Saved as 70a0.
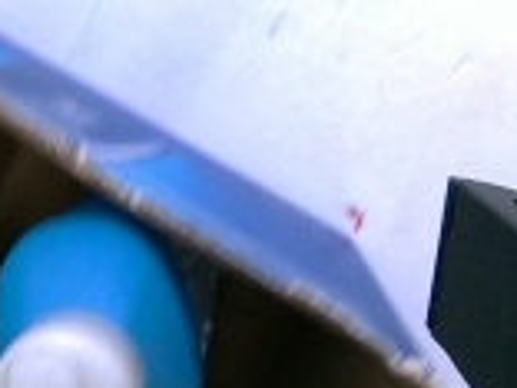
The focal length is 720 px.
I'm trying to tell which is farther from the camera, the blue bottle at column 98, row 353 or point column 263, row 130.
Point column 263, row 130
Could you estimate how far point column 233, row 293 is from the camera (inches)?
13.5 in
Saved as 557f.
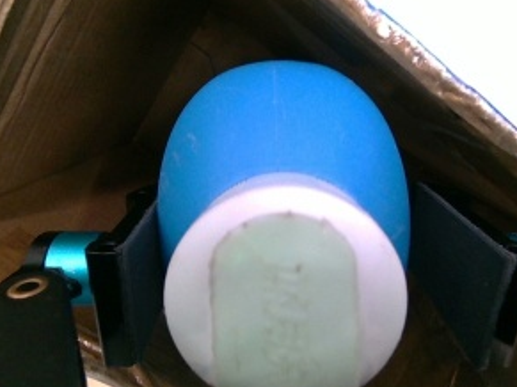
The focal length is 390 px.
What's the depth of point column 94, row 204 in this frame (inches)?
5.8 in
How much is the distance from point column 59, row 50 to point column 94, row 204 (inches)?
2.6 in
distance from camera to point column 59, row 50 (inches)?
3.8 in
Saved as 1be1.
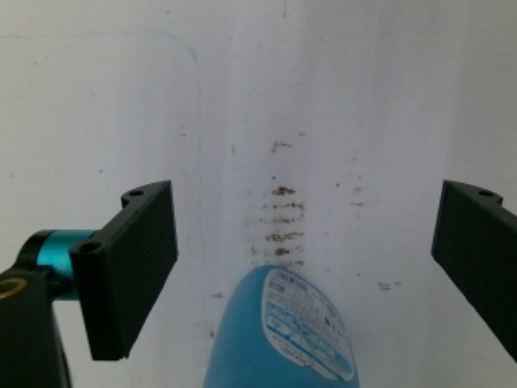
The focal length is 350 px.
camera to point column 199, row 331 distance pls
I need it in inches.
10.9 in
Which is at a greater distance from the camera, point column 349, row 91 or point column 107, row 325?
Point column 349, row 91
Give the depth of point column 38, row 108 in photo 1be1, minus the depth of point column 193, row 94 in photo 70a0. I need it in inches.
-2.3 in
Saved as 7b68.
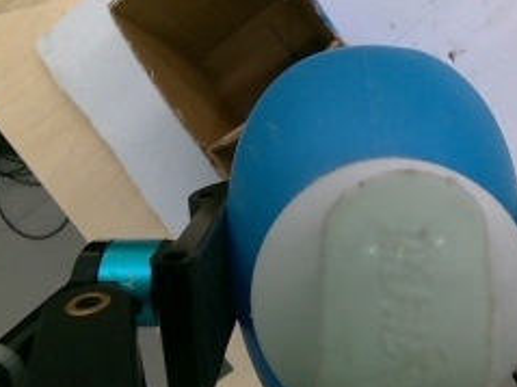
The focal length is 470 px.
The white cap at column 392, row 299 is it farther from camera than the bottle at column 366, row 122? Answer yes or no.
No
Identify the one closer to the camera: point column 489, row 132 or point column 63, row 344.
Point column 63, row 344
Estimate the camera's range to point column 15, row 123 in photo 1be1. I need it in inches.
11.0 in
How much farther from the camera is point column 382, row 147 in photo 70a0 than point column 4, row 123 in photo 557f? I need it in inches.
9.8 in
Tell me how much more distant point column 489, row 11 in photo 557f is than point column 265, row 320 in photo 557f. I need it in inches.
6.1 in
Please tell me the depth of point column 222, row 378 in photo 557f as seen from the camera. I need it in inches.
2.4 in
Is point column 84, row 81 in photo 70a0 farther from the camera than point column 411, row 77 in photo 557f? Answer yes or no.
Yes
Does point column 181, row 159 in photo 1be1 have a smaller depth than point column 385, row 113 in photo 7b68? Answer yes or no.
No
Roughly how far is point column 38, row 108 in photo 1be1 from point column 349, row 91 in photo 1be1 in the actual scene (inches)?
9.3 in
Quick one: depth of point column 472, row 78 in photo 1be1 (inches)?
9.3 in
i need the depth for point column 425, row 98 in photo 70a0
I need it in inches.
13.3 in
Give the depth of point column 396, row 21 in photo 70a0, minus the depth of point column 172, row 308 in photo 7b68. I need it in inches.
9.9 in
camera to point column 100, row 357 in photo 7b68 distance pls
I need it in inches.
2.5 in
